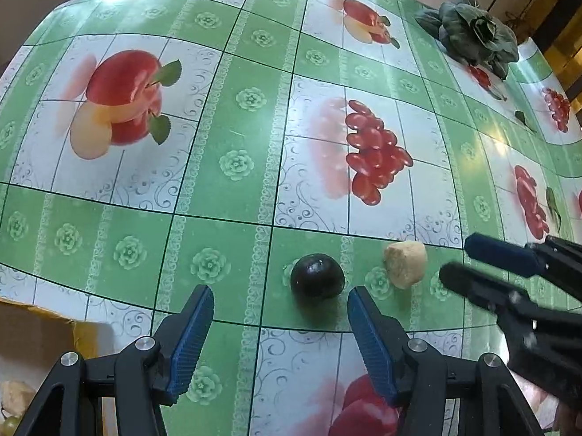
For my lab report, what is the width of the dark round plum at [317, 279]? A rough figure will do. -> 3 centimeters.
Could you tell me how far apart the dark round plum at [317, 279] and the fruit-print tablecloth at [212, 184] really are? A rough figure will do. -> 9 centimeters.
If I'm looking through this camera, how far away is the dark leafy vegetable at [473, 32]? A rough figure will do. -> 24 centimeters.
Quick one: depth of the dark round plum at [317, 279]? A rough figure will do. -> 13 centimeters.
depth from camera for the fruit-print tablecloth at [212, 184]
A rough figure will do. -> 17 centimeters.
